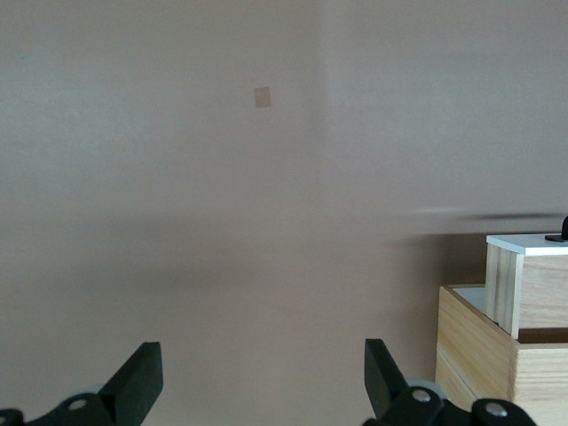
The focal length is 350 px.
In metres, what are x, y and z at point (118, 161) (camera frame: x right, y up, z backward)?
(-0.272, 0.089, -0.553)

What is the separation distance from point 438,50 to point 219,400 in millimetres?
698

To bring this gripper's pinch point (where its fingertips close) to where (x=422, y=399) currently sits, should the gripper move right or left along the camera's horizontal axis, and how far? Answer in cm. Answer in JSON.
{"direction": "right", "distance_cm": 5.0}

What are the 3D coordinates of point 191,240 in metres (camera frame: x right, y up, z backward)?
(-0.159, -0.040, -0.574)

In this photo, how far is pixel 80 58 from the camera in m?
0.527

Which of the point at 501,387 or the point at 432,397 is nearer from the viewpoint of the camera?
the point at 432,397

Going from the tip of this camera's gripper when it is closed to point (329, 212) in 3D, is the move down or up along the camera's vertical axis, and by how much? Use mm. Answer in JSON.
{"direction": "up", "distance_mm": 69}

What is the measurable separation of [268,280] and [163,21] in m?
0.440

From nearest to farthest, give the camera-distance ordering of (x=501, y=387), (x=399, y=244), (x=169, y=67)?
(x=501, y=387)
(x=169, y=67)
(x=399, y=244)

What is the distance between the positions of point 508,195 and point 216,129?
1.598 feet

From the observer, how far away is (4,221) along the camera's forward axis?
0.569 meters

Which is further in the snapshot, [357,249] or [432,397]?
[357,249]

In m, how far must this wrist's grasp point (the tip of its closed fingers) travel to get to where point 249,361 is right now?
0.490

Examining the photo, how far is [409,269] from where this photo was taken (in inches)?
22.88

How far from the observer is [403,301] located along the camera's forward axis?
0.590 m

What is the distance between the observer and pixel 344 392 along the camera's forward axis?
620mm

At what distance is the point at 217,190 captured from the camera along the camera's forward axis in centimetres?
56.0

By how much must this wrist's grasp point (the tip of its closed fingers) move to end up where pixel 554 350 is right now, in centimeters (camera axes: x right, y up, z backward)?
(31.1, -8.8, -21.9)

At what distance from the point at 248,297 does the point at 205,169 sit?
22.8 cm

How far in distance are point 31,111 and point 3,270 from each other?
0.898 feet

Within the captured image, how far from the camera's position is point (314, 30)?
1.708ft

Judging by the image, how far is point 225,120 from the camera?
542mm

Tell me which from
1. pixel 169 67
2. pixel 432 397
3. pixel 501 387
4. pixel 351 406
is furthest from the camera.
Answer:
pixel 351 406

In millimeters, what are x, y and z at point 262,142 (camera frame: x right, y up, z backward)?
(-39, 118, -548)

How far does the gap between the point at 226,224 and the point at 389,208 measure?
10.57 inches

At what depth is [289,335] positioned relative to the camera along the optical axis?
601 mm

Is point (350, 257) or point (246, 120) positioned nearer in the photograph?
point (246, 120)
